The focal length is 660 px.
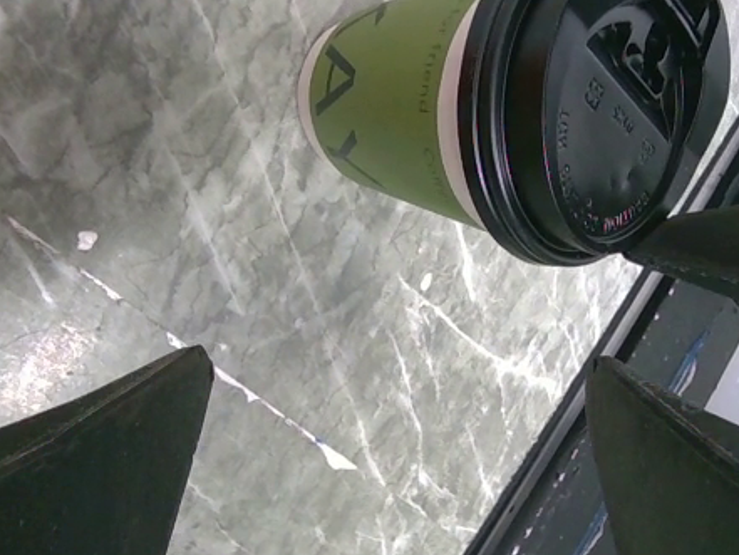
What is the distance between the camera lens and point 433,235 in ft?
0.965

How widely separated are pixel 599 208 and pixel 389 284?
0.133 metres

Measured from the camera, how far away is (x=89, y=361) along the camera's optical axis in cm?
22.2

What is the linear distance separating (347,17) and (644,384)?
0.609 feet

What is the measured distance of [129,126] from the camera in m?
0.214

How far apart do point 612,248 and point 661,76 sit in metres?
0.047

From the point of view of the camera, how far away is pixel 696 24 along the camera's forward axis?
16.6 centimetres

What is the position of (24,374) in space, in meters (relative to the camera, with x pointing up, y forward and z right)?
(-0.030, 0.211, -0.107)

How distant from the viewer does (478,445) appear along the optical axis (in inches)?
13.39

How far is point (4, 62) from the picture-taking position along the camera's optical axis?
19.2 centimetres

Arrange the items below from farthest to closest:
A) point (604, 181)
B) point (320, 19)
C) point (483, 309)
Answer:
1. point (483, 309)
2. point (320, 19)
3. point (604, 181)

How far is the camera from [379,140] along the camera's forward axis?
196 mm

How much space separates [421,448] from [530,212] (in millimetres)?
188

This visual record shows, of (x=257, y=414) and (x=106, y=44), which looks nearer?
(x=106, y=44)

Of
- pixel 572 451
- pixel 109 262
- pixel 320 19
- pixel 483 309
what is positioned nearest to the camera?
pixel 109 262

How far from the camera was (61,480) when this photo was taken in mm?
93

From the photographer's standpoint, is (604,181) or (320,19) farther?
(320,19)

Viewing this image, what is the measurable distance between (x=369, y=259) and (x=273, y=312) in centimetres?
4.7

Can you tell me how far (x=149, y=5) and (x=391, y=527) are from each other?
245 mm

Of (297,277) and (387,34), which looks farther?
(297,277)

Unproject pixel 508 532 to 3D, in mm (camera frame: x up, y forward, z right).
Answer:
(-148, 372, 81)

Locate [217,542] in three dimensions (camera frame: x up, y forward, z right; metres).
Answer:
(-0.105, 0.262, -0.060)

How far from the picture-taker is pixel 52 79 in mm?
200
